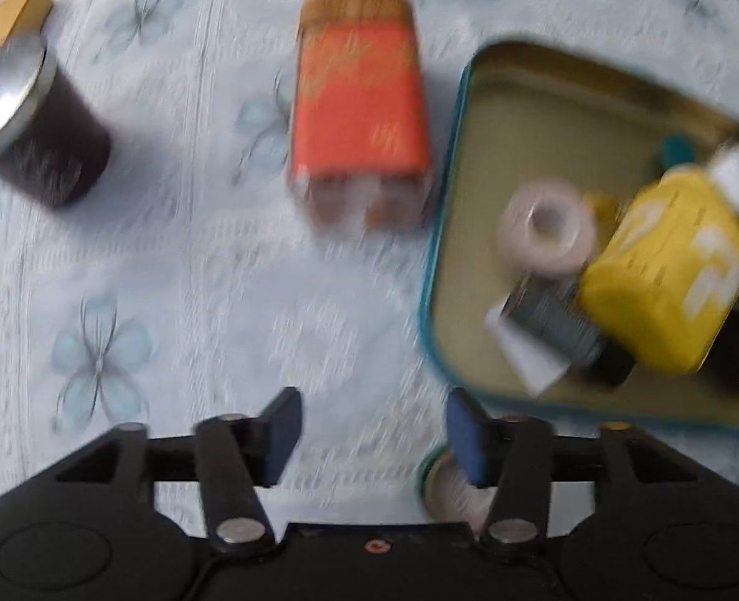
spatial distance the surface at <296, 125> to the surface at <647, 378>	21.8 centimetres
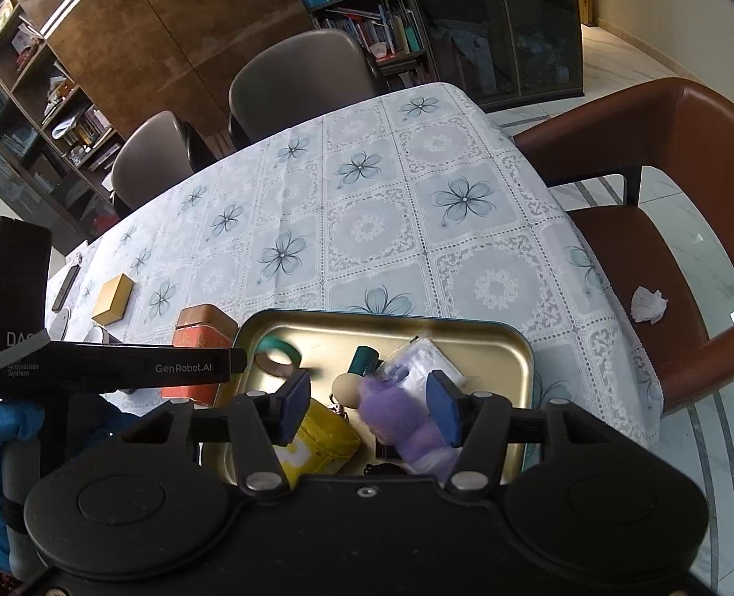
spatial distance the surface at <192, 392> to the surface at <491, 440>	33.4 centimetres
